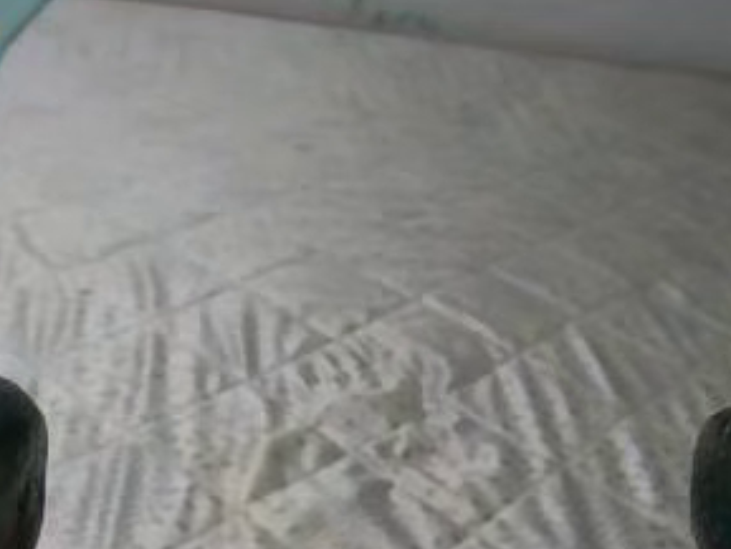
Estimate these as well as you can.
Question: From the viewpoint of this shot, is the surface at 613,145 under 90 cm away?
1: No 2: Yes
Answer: 1

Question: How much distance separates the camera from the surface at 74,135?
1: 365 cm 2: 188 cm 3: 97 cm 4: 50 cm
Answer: 3

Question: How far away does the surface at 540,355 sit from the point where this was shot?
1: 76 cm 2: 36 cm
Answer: 1

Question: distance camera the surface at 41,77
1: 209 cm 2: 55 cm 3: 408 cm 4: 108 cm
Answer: 4

